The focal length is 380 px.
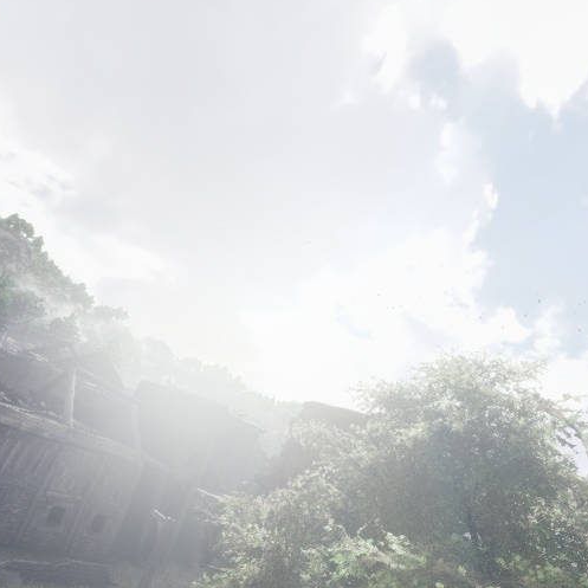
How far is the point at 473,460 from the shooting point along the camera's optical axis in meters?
5.11

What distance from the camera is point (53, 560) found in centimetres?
1781

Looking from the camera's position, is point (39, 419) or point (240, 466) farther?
point (240, 466)

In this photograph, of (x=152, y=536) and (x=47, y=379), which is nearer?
(x=152, y=536)

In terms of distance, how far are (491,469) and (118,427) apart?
26.8 metres

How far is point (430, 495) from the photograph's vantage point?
5.89 meters

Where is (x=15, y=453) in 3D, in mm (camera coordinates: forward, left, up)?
(17929, 13691, -7958)

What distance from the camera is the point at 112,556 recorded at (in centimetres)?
2138

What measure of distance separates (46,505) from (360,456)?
66.2ft

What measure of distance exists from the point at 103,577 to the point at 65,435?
7274 millimetres

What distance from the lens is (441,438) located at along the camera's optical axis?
16.4 ft

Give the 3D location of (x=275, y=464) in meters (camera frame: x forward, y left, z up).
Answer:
(14.24, 0.75, -6.73)

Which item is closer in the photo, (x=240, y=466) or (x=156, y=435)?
(x=156, y=435)

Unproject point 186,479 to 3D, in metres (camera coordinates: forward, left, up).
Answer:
(25.19, 7.49, -13.02)

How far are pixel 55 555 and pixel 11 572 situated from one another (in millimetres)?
4205

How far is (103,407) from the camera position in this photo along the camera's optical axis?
38.7 m

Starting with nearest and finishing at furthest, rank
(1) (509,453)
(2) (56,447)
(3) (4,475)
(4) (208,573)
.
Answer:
(1) (509,453) < (4) (208,573) < (3) (4,475) < (2) (56,447)

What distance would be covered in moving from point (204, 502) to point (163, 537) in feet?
7.51

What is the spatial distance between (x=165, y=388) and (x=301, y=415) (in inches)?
735

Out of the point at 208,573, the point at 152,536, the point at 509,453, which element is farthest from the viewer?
the point at 152,536

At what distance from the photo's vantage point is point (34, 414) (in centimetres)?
2027

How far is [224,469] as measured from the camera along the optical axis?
90.6 feet

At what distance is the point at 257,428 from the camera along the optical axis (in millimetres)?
29974
